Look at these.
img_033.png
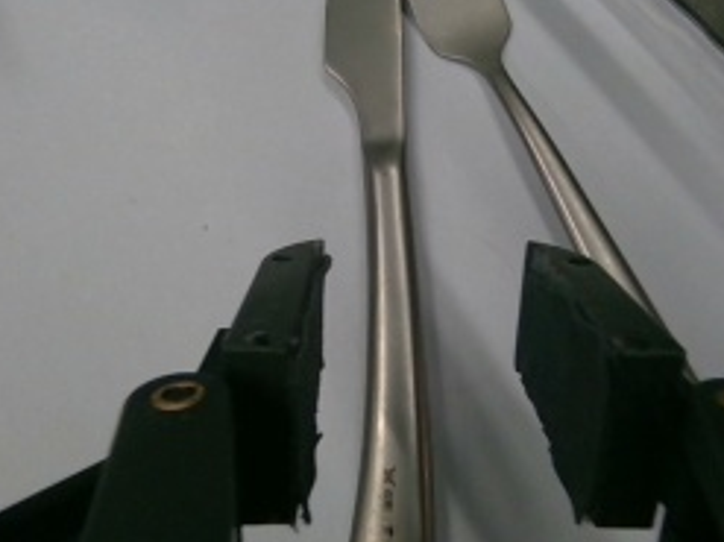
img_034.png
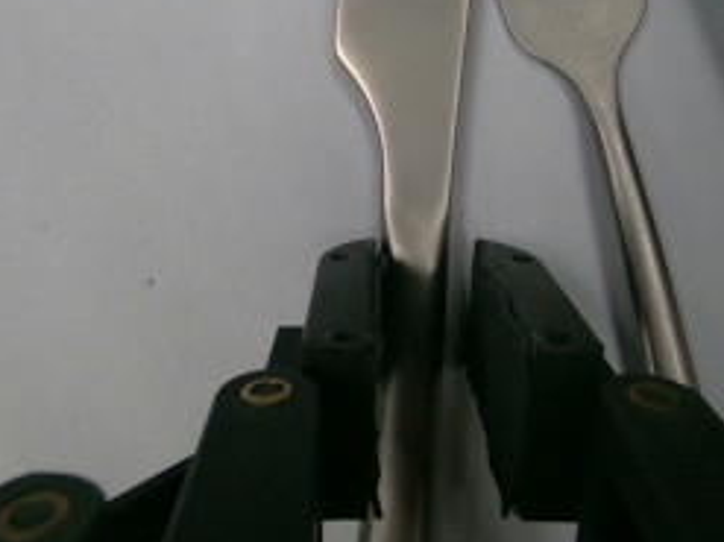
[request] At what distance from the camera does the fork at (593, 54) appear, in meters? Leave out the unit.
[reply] 0.102
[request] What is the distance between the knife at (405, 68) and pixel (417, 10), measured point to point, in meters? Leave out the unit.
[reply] 0.010
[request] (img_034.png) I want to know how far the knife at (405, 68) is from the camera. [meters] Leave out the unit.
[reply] 0.104
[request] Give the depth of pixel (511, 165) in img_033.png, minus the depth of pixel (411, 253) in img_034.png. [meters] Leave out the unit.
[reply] 0.062
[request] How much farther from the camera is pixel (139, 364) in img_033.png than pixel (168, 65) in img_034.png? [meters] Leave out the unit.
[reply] 0.043
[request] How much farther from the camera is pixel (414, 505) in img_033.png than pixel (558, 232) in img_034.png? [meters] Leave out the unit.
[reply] 0.024
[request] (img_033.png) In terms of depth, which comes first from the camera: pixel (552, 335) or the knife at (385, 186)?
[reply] pixel (552, 335)
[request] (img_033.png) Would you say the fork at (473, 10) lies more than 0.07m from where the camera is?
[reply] yes
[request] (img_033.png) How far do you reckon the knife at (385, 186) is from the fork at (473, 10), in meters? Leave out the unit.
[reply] 0.055
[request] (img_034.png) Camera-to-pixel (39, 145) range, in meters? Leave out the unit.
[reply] 0.111
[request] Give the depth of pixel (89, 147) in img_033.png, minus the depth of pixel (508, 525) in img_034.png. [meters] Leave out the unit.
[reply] 0.075
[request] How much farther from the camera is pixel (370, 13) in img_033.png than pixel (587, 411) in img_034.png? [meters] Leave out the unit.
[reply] 0.102
